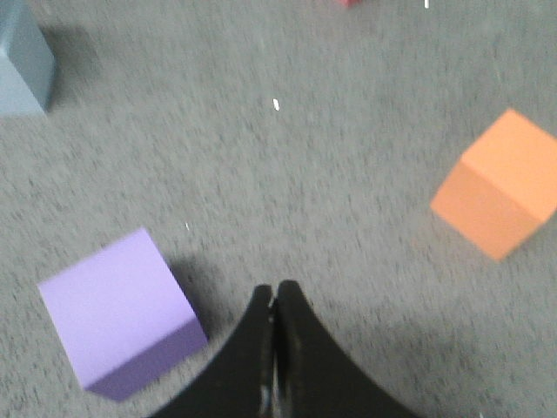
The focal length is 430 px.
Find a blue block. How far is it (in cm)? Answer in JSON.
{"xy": [21, 62], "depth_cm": 32.4}
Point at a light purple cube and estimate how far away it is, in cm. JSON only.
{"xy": [117, 309], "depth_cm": 22.1}
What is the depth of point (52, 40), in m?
0.40
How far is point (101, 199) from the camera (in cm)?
31.9
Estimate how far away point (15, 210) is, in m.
0.31
